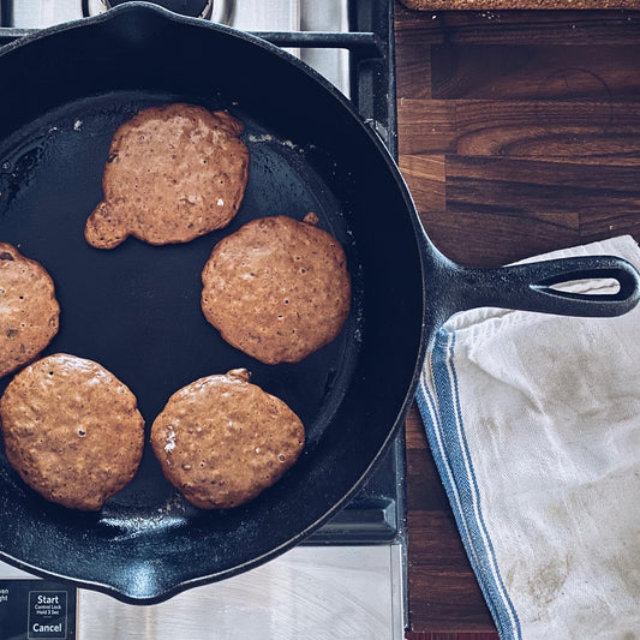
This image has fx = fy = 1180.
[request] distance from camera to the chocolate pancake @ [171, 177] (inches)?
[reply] 25.6 inches
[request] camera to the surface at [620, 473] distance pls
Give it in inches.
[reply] 26.4 inches
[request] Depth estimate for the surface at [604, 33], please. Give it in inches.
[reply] 27.3 inches
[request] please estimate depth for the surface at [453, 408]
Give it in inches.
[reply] 26.3 inches
